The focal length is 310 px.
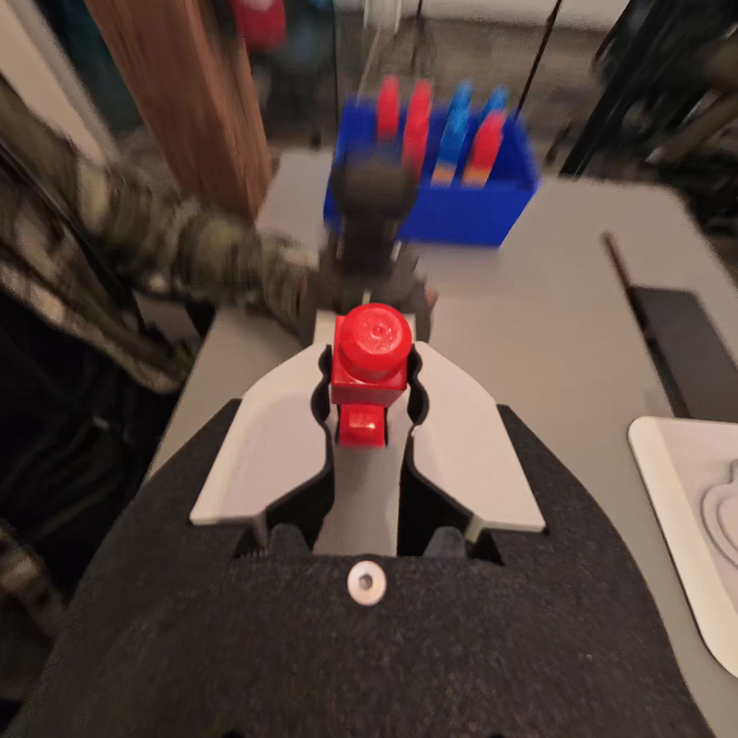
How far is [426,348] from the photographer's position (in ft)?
0.393

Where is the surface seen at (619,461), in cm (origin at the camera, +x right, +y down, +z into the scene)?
(27.4, 10.1, 33.9)

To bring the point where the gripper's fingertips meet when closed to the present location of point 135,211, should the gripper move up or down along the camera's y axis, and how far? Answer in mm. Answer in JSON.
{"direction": "up", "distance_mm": 167}

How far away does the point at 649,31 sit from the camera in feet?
2.626

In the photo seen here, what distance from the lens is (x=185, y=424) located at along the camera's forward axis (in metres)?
0.342

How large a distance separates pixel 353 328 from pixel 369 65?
150.47 inches

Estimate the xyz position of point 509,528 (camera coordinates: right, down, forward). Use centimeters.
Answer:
(2.8, 3.2, 6.1)

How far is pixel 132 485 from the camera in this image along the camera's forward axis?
0.366 meters

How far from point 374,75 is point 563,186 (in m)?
3.040

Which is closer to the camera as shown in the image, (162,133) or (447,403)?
(447,403)

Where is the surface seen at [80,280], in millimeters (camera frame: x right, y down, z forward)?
(-290, -89, 310)

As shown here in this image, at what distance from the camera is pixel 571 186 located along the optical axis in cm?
59.9

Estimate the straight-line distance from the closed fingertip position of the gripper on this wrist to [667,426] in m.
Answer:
0.411

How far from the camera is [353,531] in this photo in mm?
296

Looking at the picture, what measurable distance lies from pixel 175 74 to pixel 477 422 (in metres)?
0.783

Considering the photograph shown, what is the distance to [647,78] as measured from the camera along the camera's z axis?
157.0 centimetres

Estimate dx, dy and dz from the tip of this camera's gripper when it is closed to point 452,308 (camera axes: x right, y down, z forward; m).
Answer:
(0.118, -0.076, 0.294)

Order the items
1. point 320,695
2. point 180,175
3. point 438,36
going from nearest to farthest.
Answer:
point 320,695 → point 180,175 → point 438,36

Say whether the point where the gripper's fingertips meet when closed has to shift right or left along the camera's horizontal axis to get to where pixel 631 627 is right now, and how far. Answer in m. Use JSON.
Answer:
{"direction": "right", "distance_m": 0.041}

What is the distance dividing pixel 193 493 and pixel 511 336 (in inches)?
16.75

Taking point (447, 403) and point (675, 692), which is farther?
point (447, 403)

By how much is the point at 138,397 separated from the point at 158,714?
420 millimetres

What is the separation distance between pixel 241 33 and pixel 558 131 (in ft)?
8.827

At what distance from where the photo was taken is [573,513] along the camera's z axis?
6.4cm

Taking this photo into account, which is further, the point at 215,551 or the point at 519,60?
the point at 519,60

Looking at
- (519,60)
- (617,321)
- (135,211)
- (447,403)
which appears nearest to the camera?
(447,403)

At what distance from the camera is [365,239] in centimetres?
22.3
